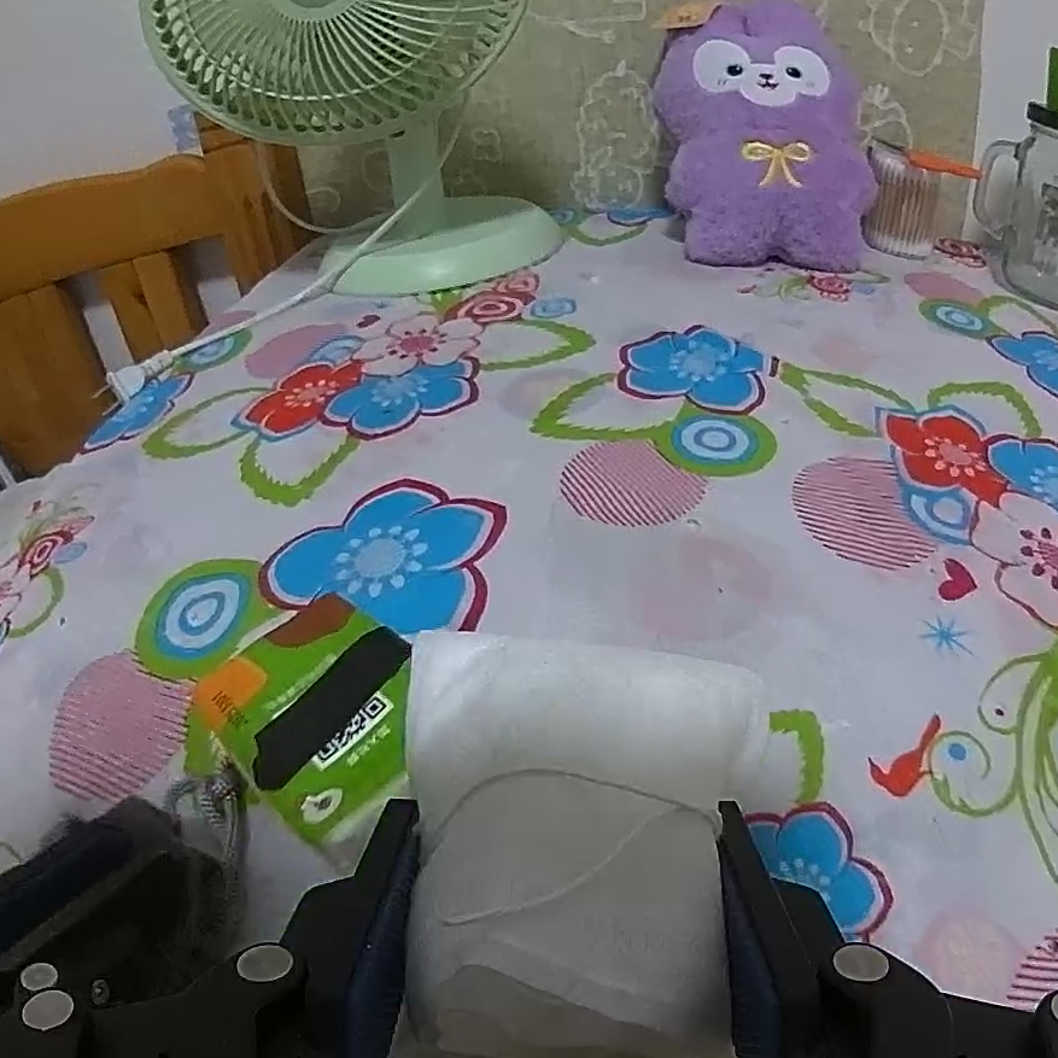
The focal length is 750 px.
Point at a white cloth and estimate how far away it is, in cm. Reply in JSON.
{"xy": [570, 775], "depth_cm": 11.1}
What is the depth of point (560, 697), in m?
0.12
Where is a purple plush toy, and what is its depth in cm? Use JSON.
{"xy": [758, 99], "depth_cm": 36.5}
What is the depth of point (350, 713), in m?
0.17
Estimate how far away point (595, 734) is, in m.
0.12
